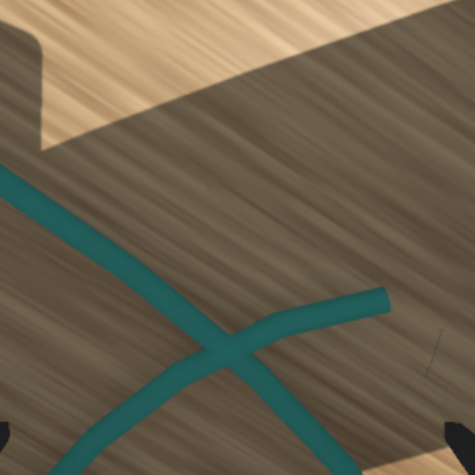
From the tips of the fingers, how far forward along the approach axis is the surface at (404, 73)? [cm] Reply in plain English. Estimated 0.5 centimeters.
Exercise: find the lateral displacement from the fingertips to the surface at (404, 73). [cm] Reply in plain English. Should be 3.9 centimeters to the right.
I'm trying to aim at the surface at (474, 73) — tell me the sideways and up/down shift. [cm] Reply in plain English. The offset is 5.4 centimeters to the right and 8.1 centimeters up.
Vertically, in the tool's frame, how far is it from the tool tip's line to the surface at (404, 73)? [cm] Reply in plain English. Shift 8.1 centimeters up to line up.
